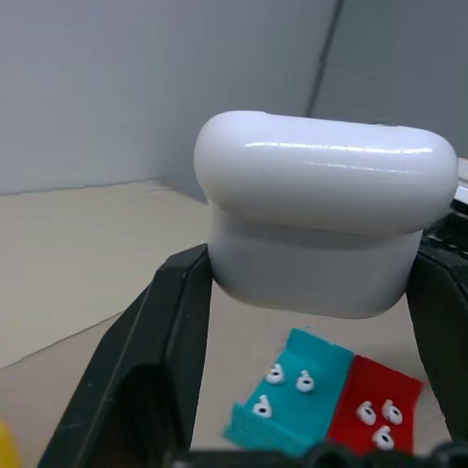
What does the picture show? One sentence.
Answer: Black gripper jaws hold a rounded, glossy white object above a beige surface, with teal and red pieces holding small white parts below.
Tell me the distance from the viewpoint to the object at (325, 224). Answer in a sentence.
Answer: It's about 8cm away.
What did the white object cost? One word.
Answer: Unknown
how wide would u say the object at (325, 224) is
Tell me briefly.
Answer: Approximately 5cm.
